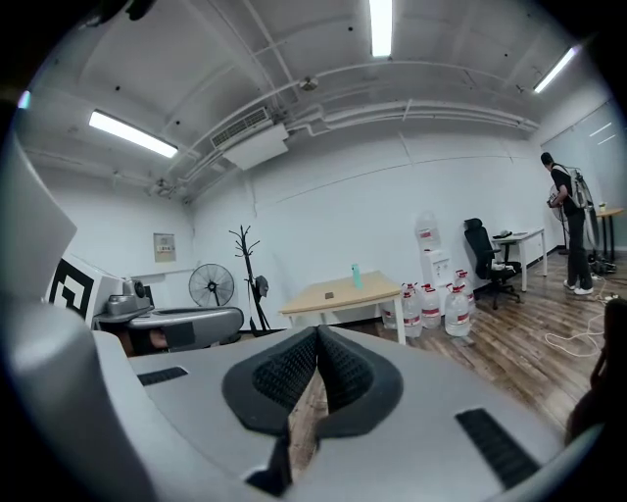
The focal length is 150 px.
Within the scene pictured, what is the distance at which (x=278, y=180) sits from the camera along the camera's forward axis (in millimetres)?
2667

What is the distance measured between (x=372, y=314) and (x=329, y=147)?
304.0 cm

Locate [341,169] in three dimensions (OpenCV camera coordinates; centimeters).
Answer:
(43.1, -146.7, 240.0)

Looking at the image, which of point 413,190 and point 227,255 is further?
point 227,255

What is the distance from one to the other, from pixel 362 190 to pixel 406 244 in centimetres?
111.6

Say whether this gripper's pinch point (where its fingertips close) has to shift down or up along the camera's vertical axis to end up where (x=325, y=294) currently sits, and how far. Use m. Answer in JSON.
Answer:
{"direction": "down", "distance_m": 0.375}

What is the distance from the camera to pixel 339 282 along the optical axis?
6.698 feet

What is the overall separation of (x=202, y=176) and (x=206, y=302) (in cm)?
278.7

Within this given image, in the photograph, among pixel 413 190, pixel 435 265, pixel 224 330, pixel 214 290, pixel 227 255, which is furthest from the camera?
pixel 227 255

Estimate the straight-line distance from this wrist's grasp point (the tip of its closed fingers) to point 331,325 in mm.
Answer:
2575

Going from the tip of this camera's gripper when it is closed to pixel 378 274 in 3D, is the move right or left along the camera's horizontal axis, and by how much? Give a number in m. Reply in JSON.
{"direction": "right", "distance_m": 0.861}

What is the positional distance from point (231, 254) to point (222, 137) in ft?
7.12

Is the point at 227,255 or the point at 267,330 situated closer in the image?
the point at 267,330

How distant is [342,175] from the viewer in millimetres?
2394

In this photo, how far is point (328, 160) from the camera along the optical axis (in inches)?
96.62

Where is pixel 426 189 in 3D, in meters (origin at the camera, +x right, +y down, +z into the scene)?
(1.842, -1.064, 2.074)

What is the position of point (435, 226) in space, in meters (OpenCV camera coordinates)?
(1.682, -0.371, 1.785)

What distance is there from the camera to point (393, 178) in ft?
7.23

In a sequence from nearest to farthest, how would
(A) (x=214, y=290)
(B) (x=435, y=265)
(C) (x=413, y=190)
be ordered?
(B) (x=435, y=265), (C) (x=413, y=190), (A) (x=214, y=290)

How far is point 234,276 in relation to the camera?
287.8 centimetres

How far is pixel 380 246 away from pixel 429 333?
1.42m

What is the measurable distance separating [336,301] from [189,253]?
3.80 m

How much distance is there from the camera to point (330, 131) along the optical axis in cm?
246.4

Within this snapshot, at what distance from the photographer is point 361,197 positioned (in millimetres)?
2323

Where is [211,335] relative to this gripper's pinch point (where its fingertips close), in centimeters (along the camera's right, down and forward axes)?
(-9.5, 2.7, 1.0)

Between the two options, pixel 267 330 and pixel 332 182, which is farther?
pixel 332 182

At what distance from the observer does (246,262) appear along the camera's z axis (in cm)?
207.3
